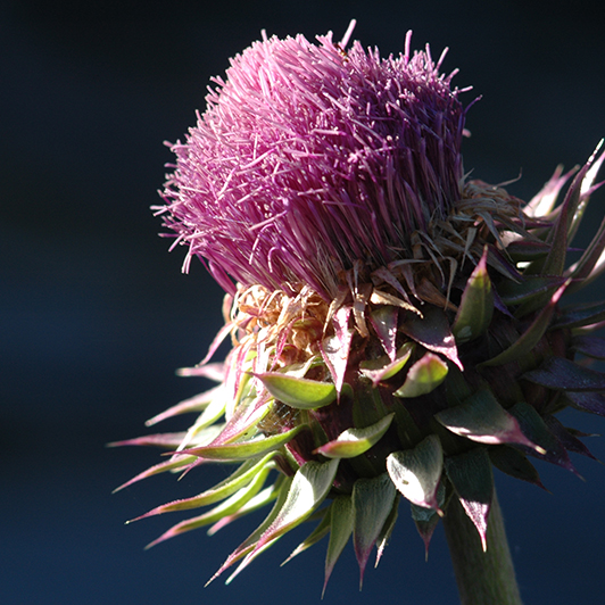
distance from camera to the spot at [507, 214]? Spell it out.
One hundred millimetres
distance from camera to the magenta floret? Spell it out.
Ninety-two millimetres
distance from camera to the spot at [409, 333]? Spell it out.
Ninety-one millimetres
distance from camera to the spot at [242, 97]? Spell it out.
Ninety-six millimetres
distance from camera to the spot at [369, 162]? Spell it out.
Ninety-two millimetres
